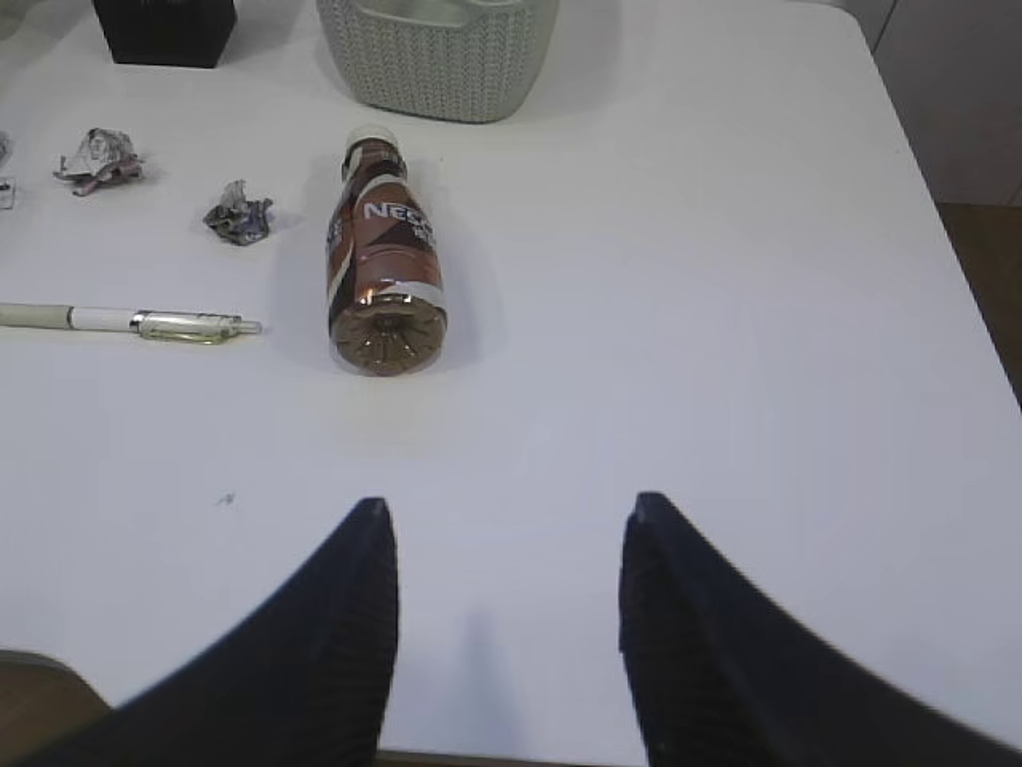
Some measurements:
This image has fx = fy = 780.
How wide does the coffee bottle at pixel <385, 294> measure?
~0.052 m.
What's the depth of the coffee bottle at pixel <385, 294> in this frame?
~0.363 m.
